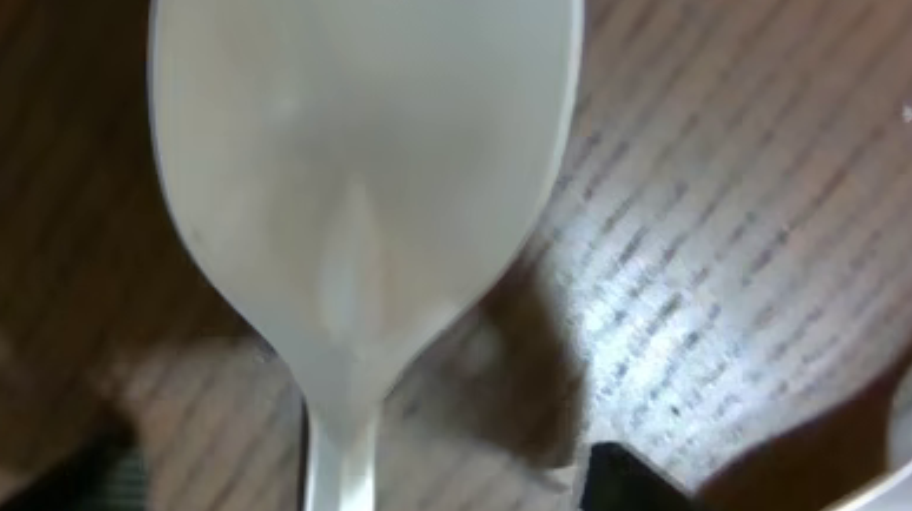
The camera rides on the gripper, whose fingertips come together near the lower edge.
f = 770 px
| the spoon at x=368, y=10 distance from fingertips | 6 cm |
